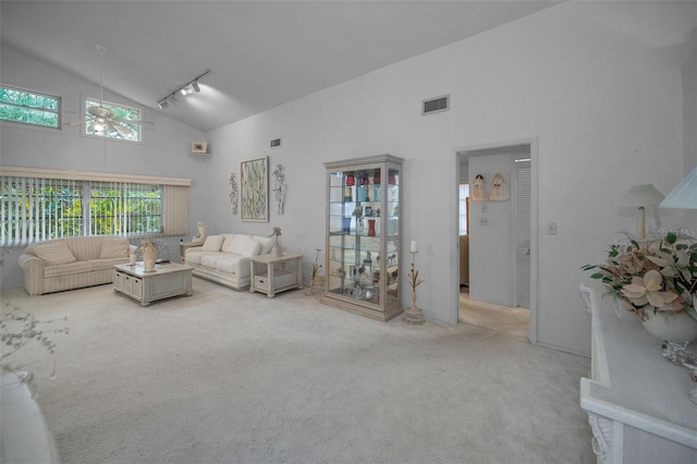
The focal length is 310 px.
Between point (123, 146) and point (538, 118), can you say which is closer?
point (538, 118)

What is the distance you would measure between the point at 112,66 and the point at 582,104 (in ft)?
23.0

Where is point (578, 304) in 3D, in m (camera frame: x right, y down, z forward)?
(2.23, 0.70, 3.04)

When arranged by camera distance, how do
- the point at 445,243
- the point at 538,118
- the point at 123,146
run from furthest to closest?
the point at 123,146 > the point at 445,243 > the point at 538,118

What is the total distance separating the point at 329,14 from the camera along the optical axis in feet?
11.5

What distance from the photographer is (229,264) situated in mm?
5402

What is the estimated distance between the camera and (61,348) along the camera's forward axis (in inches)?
123

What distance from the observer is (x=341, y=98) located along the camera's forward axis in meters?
4.90

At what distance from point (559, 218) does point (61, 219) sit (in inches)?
323

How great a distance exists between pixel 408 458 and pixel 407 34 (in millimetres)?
4055

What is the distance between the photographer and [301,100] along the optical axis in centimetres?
555

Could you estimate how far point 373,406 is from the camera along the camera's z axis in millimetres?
2205

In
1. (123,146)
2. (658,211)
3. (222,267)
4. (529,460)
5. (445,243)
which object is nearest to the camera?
(529,460)

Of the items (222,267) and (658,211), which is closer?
(658,211)

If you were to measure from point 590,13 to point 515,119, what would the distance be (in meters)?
1.03

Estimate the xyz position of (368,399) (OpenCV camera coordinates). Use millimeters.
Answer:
(147, 1220, 2293)

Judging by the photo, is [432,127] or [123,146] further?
[123,146]

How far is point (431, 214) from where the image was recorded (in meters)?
3.97

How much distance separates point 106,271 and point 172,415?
4839mm

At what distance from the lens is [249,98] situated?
5828mm

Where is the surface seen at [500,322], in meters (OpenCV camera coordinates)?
(1.87, 1.12, 3.87)

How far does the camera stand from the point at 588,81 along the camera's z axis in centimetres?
293

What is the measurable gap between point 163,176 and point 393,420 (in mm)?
7374
